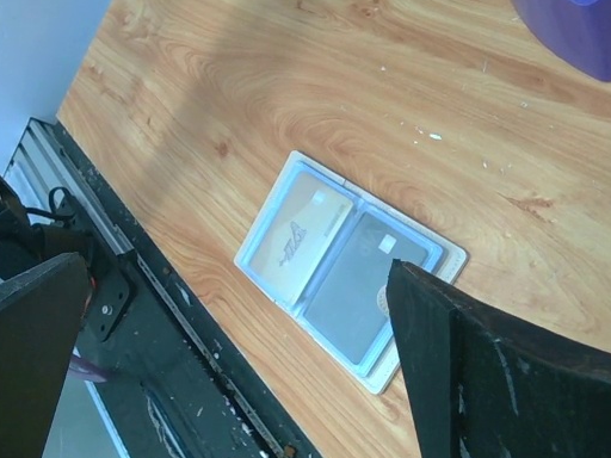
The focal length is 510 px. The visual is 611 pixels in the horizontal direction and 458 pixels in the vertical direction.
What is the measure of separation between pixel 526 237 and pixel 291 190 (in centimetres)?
16.7

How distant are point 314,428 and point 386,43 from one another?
0.27 meters

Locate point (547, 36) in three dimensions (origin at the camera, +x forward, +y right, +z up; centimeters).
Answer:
(29.1, 13.3, 10.7)

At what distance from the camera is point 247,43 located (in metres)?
0.46

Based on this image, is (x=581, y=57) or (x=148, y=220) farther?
(x=148, y=220)

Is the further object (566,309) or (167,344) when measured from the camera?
(167,344)

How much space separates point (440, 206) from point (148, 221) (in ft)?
0.98

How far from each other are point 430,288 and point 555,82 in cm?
23.4

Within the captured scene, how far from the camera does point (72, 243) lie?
1.675ft

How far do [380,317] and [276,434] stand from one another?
0.402 ft

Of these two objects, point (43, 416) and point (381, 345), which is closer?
point (43, 416)

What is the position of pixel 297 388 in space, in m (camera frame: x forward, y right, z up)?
(0.362, -0.006, -0.111)

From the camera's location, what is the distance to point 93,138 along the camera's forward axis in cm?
60.2

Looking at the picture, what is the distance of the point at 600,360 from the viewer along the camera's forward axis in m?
0.08

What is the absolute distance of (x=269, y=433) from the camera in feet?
1.24

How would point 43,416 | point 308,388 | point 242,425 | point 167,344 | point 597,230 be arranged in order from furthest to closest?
point 167,344 > point 242,425 > point 308,388 > point 597,230 > point 43,416

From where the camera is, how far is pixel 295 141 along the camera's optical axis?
0.41m

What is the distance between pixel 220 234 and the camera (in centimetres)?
43.7

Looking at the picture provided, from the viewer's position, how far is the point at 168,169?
1.635 ft

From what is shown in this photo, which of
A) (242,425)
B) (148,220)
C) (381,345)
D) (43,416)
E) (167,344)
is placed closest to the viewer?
(43,416)

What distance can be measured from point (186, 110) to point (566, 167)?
0.34 meters

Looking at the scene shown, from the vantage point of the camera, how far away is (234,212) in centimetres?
43.3

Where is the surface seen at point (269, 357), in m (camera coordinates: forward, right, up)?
(0.382, -0.028, -0.095)
